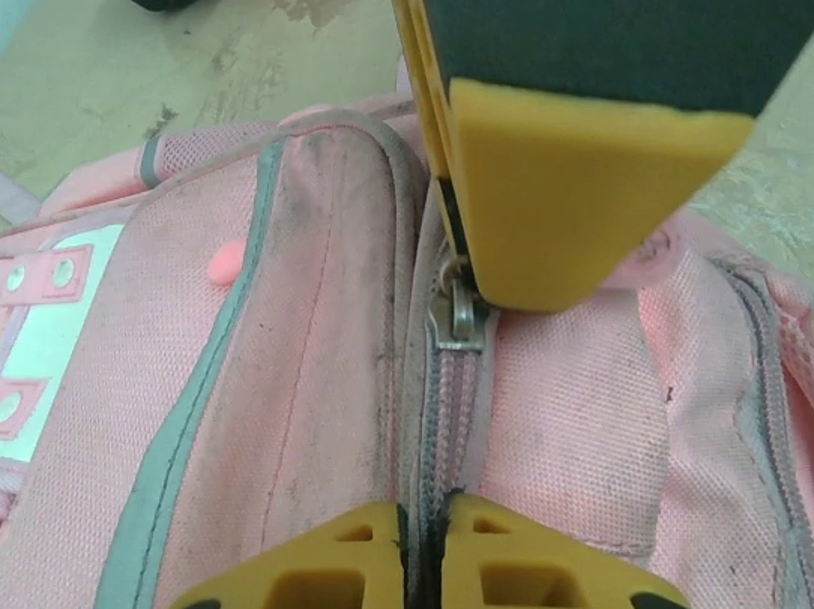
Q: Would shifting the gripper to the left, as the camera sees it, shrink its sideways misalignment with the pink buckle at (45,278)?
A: Yes.
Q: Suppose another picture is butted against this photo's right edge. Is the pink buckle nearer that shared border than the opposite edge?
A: No.
